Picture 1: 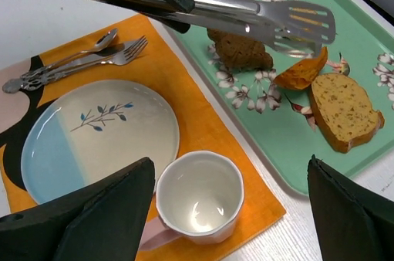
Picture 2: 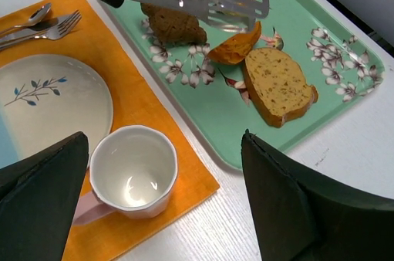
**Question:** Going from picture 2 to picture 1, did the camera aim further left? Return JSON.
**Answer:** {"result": "yes"}

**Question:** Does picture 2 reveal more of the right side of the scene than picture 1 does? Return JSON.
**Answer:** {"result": "yes"}

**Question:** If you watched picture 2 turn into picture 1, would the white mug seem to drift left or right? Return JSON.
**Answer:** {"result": "right"}

